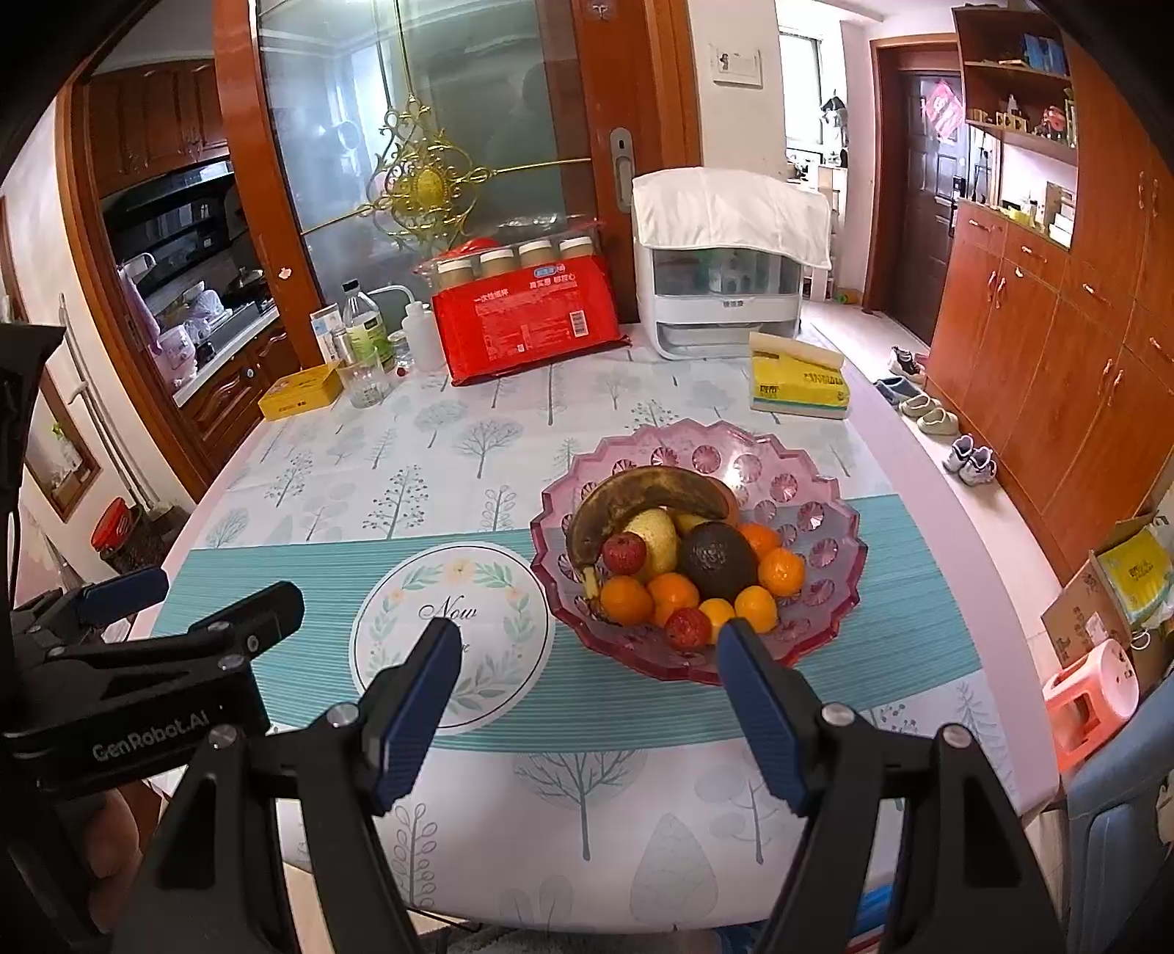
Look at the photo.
(1) From the camera, how far is the white machine (mm)? Answer in a sentence.
Solution: The depth of the white machine is 592 mm.
(2) From the camera, how far is the yellow box (mm)? Answer in a sentence.
Solution: The depth of the yellow box is 717 mm.
(3) From the camera, how far is the brown banana (mm)? Answer in a sentence.
Solution: The depth of the brown banana is 340 mm.
(4) From the camera, how far is the yellow tissue pack @ (800, 381) (mm)? Answer in a sentence.
Solution: The depth of the yellow tissue pack @ (800, 381) is 523 mm.
(5) From the camera, how far is the worktop (mm)? Answer in a sentence.
Solution: The depth of the worktop is 270 mm.
(6) From the camera, how far is the red pack @ (529, 323) (mm)? Answer in a sentence.
Solution: The depth of the red pack @ (529, 323) is 658 mm.
(7) Let's figure out how wide the dark avocado is. I need it in mm. Answer in a sentence.
Solution: The dark avocado measures 53 mm across.
(8) For this image, determine the depth of the dark avocado. I need it in mm. Answer in a sentence.
Solution: In this image, the depth of the dark avocado is roughly 330 mm.
